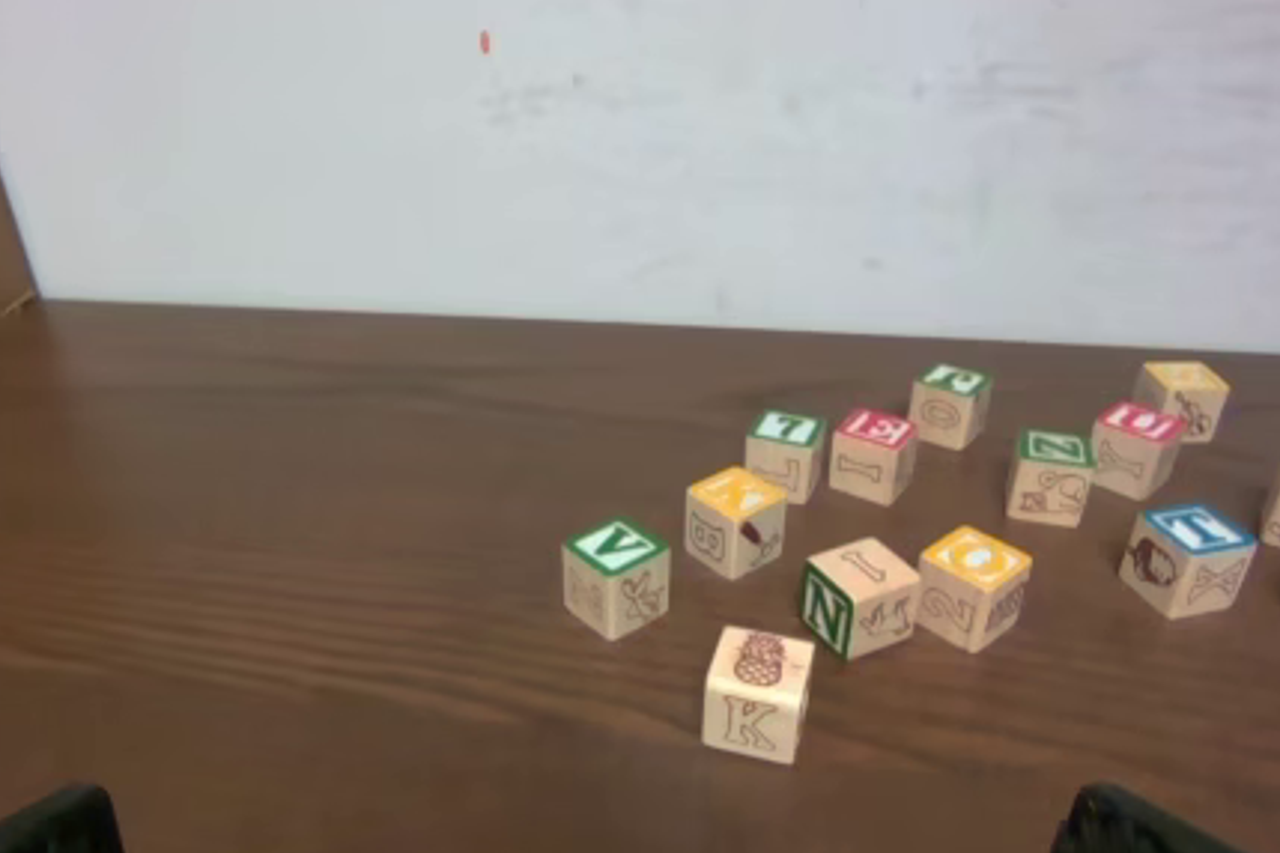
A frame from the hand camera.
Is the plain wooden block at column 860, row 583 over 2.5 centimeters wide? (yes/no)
Yes.
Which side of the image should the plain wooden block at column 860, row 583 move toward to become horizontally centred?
Left.
